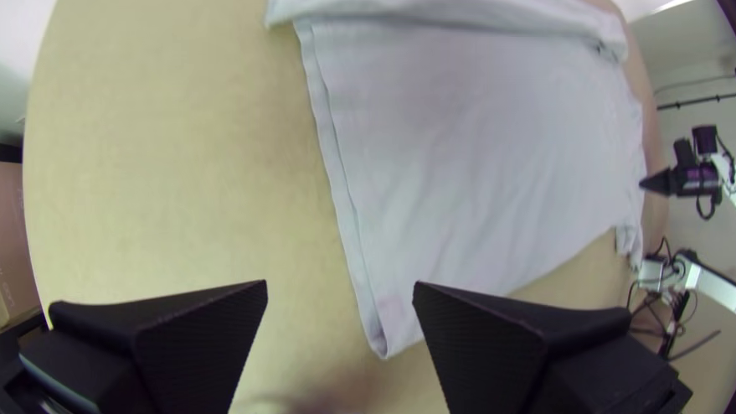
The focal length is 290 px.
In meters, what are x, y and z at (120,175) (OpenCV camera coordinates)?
(-0.190, -0.026, 0.163)

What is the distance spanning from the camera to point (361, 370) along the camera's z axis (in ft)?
0.716

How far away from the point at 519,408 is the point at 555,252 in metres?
0.296

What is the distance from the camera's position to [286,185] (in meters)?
0.201

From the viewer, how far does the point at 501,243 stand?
0.255 meters

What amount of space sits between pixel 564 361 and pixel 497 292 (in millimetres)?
237

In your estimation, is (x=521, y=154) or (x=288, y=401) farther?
(x=521, y=154)

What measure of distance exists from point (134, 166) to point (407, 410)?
327 millimetres

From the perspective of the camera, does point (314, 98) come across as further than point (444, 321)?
Yes

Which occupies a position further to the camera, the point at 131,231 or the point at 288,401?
the point at 288,401

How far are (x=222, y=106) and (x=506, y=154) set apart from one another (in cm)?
25.2

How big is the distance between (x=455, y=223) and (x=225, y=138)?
19.5 centimetres

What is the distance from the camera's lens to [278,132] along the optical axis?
0.653ft

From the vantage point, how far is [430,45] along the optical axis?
23.3 cm

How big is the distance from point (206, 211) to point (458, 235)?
0.202m

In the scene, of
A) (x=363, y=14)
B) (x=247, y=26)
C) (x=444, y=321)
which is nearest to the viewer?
(x=444, y=321)

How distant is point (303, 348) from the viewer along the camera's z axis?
0.205 metres

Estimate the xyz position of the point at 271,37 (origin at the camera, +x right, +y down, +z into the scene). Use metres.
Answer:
(-0.074, -0.138, 0.195)

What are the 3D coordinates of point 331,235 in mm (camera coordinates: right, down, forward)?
(-26, 21, 211)

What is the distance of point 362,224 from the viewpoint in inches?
8.54

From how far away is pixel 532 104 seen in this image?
0.268 m

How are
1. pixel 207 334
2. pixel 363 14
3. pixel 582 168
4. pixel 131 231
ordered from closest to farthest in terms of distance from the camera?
pixel 207 334, pixel 131 231, pixel 363 14, pixel 582 168

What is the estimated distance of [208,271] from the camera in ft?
0.609
